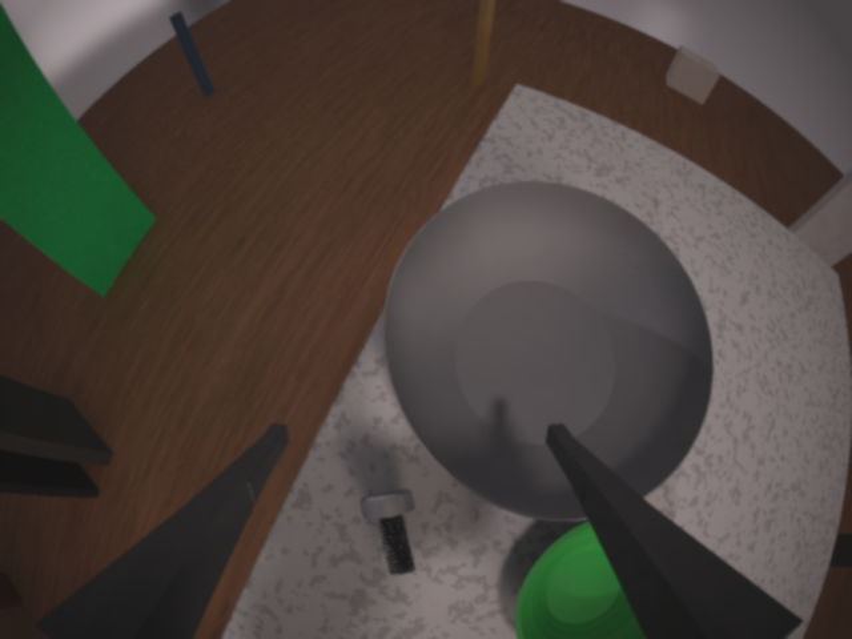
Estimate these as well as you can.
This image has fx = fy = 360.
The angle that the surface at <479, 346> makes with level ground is 0°.
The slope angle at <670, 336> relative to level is 61°.
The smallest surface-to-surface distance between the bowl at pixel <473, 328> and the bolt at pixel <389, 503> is 31 millimeters.
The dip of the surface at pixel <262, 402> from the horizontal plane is 0°.
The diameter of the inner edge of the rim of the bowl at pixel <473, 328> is 189 millimeters.
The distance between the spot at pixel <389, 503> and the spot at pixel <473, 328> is 121 millimeters.
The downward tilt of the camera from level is 68°.
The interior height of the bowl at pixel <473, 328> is 60 millimeters.
